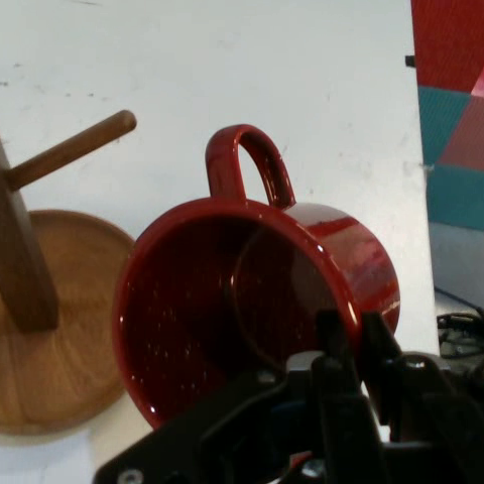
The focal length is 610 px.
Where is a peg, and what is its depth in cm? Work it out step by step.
Position in the image: (70, 148)
Opposite edges: (7, 182), (135, 116)
Span in pixels = √((135 − 7)² + (182 − 116)²) = 144 px
Actual span ≈ 6.2 cm
Depth = focal length × actual span / span in pixels = 610 × 6.2 / 144 = 26.3 cm
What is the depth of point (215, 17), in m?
0.557
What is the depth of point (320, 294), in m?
0.246
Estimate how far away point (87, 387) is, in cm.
35.1
